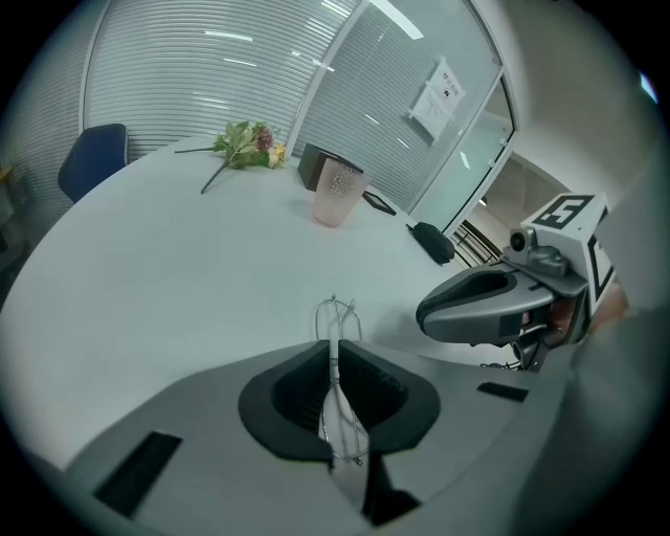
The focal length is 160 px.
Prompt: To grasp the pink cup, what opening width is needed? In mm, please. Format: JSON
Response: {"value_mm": 65}

